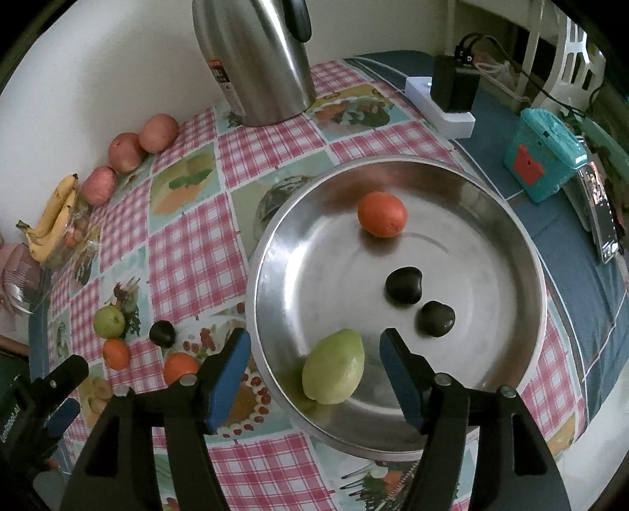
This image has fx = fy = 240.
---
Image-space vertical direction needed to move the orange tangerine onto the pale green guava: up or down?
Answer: down
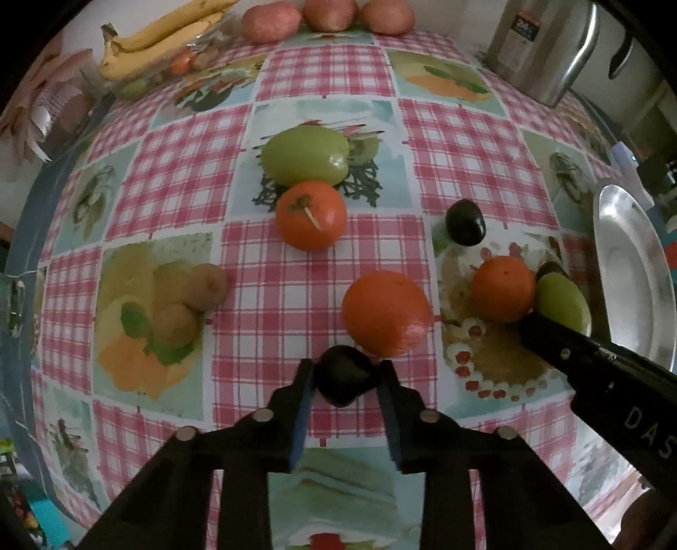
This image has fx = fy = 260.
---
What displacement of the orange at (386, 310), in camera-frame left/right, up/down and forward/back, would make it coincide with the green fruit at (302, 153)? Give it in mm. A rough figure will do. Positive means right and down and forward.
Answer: [-39, -81, +17]
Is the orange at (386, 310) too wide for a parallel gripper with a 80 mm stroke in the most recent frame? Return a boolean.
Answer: false
